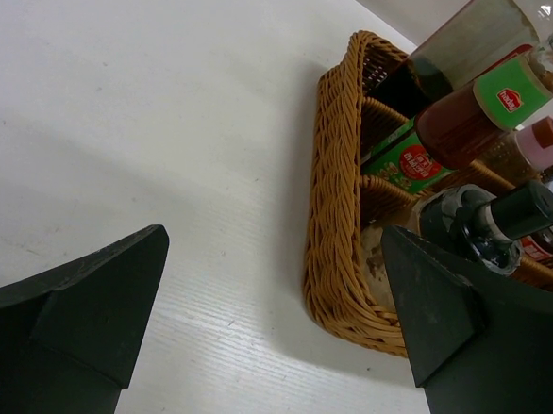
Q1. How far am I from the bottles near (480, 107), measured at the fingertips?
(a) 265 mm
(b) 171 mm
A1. b

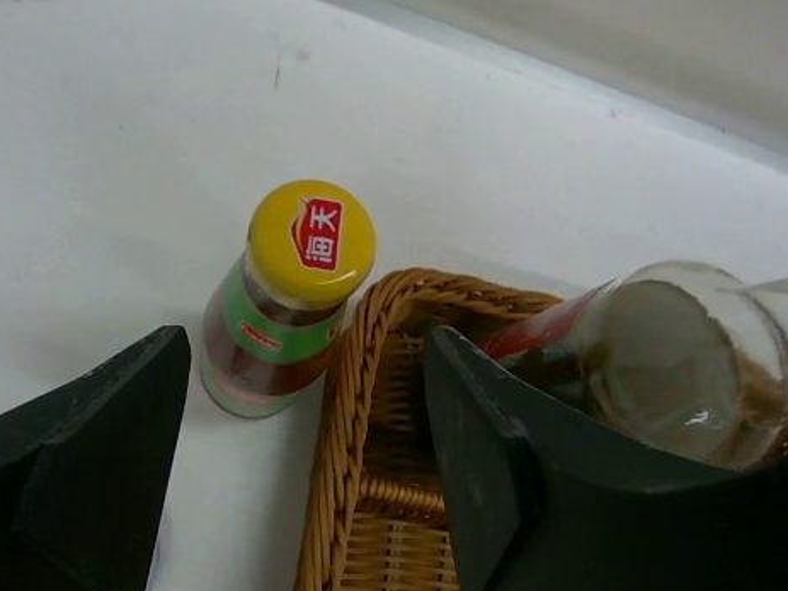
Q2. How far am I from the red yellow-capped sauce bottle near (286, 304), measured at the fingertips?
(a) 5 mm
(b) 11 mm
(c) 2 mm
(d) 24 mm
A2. d

